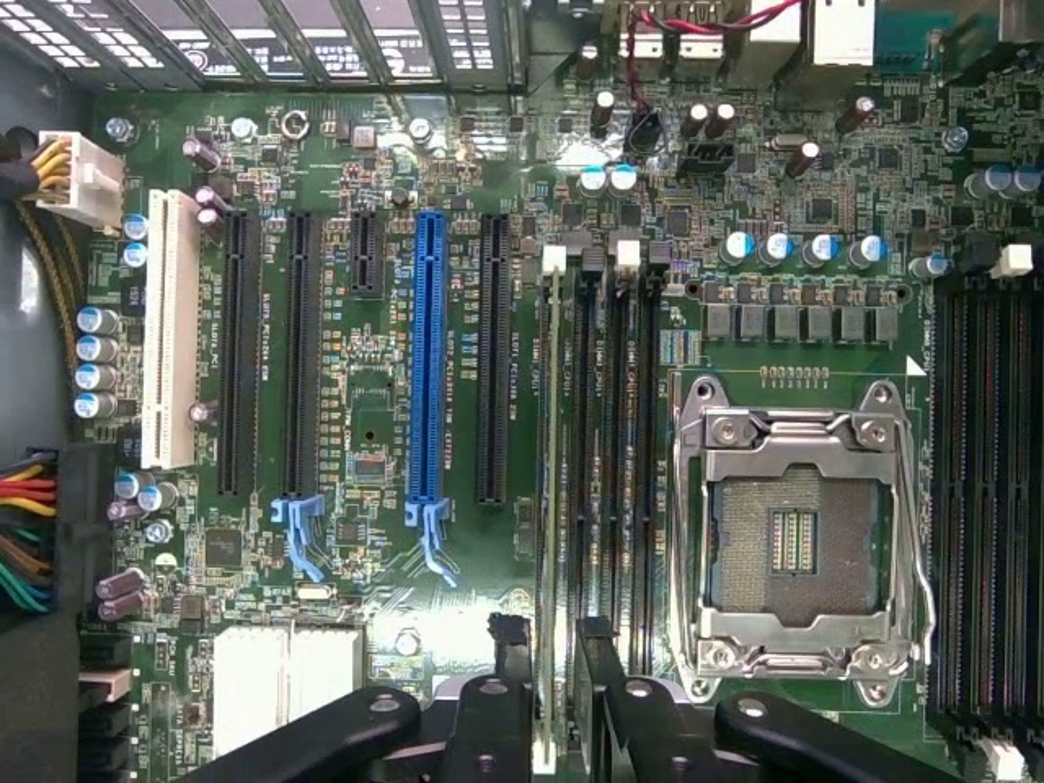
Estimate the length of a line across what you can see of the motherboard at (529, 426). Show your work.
Physical size: about 27.2 cm
Edges: (87, 428), (930, 425)
Size in pixels = sqrt((930 - 87)^2 + (428 - 425)^2) = 843 px
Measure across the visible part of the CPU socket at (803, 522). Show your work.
Physical size: about 8.3 cm
Edges: (798, 676), (807, 410)
Size in pixels = sqrt((807 - 798)^2 + (676 - 410)^2) = 266 px
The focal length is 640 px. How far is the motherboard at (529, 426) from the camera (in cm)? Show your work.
Depth = focal length * physical size / size in pixels = 640 * 27.2 / 843 = 20.7 cm
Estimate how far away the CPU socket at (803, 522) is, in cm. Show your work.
Depth = focal length * physical size / size in pixels = 640 * 8.3 / 266 = 20.0 cm
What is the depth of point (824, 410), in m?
0.202
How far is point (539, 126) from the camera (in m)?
0.207
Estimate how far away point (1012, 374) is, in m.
0.199
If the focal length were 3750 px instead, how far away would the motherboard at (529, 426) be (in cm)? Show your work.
Depth = focal length * physical size / size in pixels = 3750 * 27.2 / 843 = 121.0 cm
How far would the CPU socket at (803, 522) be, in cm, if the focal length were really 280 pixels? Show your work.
Depth = focal length * physical size / size in pixels = 280 * 8.3 / 266 = 8.7 cm
